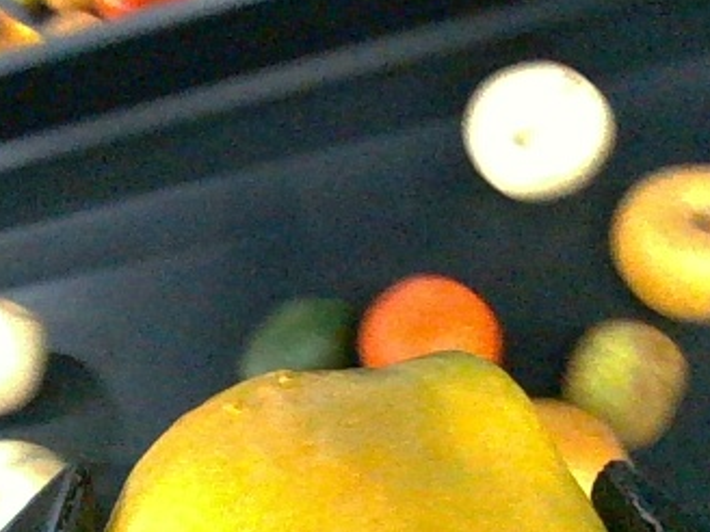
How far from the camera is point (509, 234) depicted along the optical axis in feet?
1.793

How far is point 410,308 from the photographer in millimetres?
472

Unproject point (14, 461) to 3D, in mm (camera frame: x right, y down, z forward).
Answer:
(-186, 107, 451)

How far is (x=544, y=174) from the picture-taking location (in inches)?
20.78

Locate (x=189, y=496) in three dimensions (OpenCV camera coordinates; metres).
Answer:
(-0.016, 0.022, 0.082)

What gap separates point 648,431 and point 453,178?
8.41 inches

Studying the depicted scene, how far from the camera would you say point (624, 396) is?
437 millimetres

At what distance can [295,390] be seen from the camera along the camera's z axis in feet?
0.309

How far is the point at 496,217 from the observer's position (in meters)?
0.555

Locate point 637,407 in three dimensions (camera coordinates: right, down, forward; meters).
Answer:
(0.138, 0.070, 0.436)

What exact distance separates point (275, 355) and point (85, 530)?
1.316 ft

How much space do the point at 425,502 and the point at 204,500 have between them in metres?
0.021

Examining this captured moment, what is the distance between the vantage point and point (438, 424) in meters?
0.090

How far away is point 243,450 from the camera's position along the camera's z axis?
0.278 feet

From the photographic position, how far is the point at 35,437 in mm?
537
